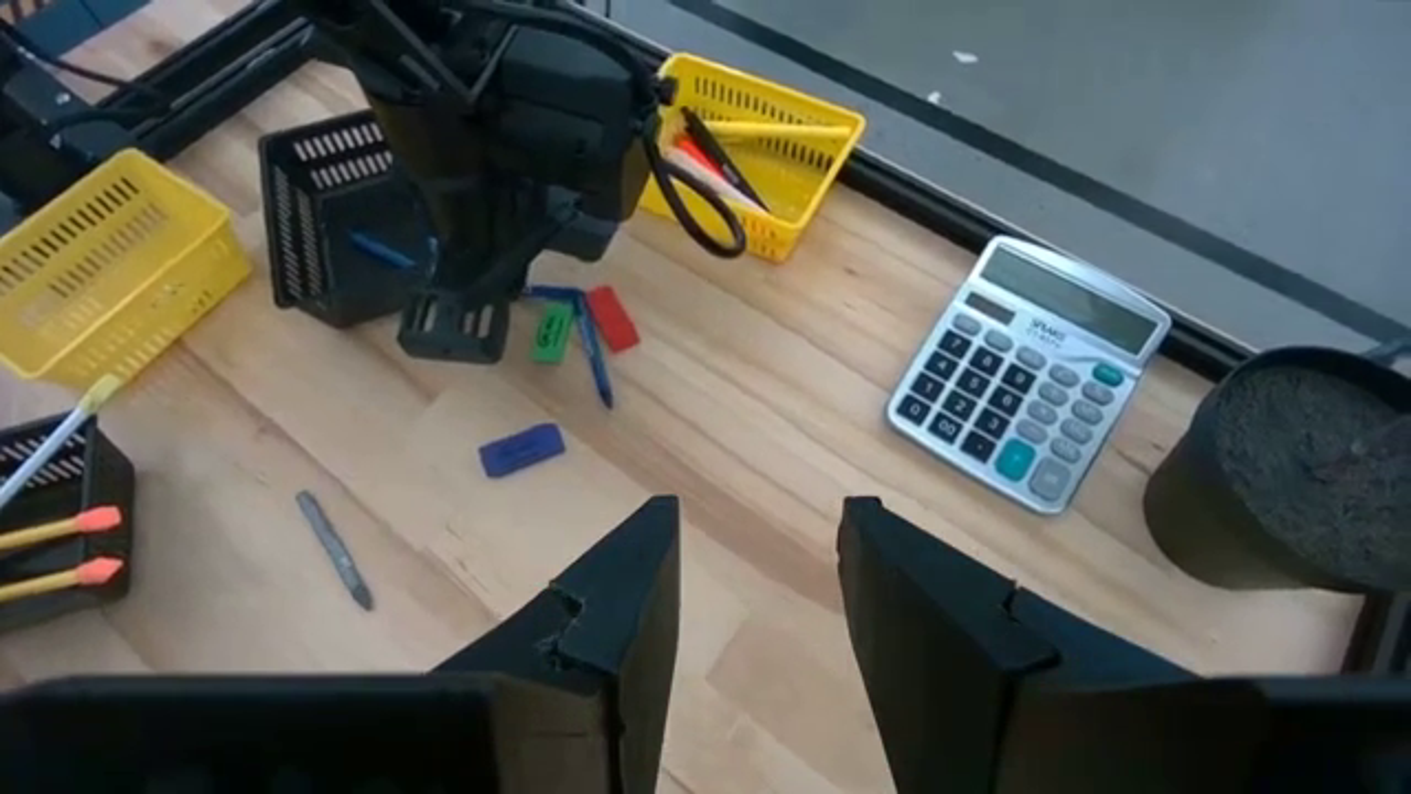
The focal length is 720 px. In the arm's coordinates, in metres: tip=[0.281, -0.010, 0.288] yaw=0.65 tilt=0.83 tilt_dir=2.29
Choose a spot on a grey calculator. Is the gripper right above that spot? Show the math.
Grey calculator: at (1032, 369)
Spot straight below the gripper: (757, 693)
Offset right in the picture: about 0.175 m
Offset up in the picture: about 0.184 m
Picture right, in the arm's axes = (cos(yaw), sin(yaw)) = (cos(0.65), sin(0.65)) = (0.796, 0.605)
Picture up, in the arm's axes = (-sin(yaw), cos(yaw)) = (-0.605, 0.796)
Move = offset right * picture right + offset up * picture up = 0.175 * (0.796, 0.605) + 0.184 * (-0.605, 0.796) = (0.028, 0.252) m
New position = tip + move = (0.281, -0.010) + (0.028, 0.252) = (0.309, 0.242) m
Length of the move = sqrt(0.028^2 + 0.252^2) = 0.254 m
Lined up (within 0.02 m)? 0.254 >= 0.02, so no
